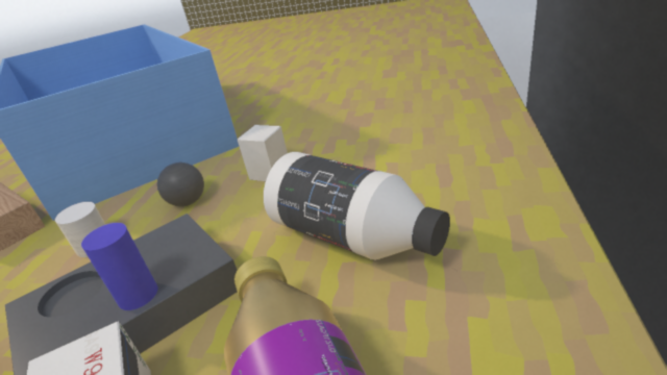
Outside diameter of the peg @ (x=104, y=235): 2.5 cm
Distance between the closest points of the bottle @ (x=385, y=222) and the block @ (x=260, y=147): 6.1 cm
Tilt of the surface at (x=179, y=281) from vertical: 90 degrees
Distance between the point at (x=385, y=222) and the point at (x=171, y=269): 14.9 cm
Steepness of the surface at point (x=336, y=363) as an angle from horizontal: 35 degrees
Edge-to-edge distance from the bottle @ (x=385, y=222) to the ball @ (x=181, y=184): 9.9 cm
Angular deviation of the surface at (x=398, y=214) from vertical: 43 degrees
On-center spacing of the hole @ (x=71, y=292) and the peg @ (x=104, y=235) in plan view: 5.2 cm
